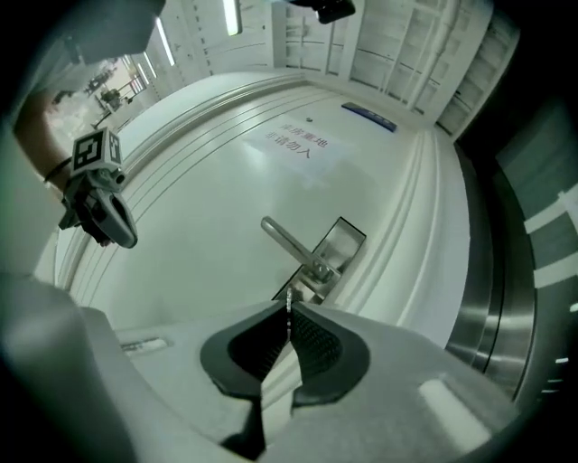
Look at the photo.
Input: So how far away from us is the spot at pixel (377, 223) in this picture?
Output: The spot at pixel (377, 223) sits about 27.6 cm away.
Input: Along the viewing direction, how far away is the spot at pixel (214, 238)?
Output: That's 26.7 cm.
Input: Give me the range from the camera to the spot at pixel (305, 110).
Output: Somewhere near 46.8 cm.
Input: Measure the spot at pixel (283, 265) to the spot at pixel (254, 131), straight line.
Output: Close to 44.9 cm.
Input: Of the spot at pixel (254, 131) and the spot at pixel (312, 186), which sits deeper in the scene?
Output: The spot at pixel (254, 131), it's more distant.
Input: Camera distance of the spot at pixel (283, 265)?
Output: The camera is 24.9 cm from the spot at pixel (283, 265).
